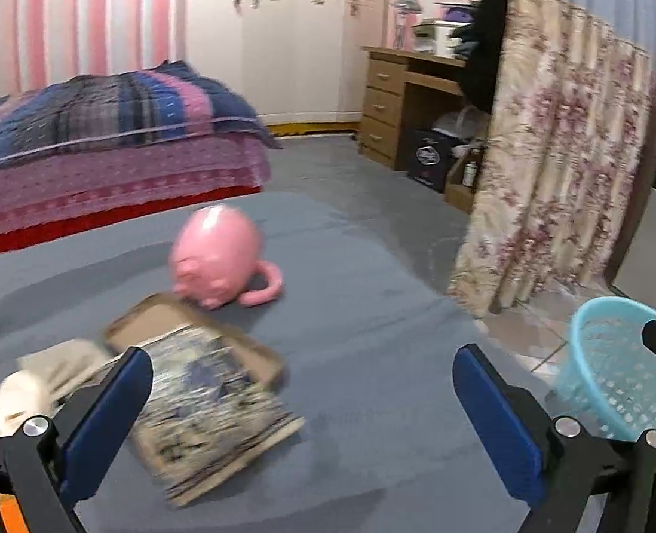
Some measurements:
viewer distance to the point at column 312, row 460 (millimeters):
214
the point at column 572, row 286 depth value (millimeters):
1289
farther item, the point at column 285, row 24 vs the point at column 130, row 232:
point at column 285, row 24
camera range to the point at column 348, row 364 (millimeters):
285
camera depth of the point at column 359, row 422 (millimeters):
241
measured depth of the point at column 326, row 367 (millimeters):
281
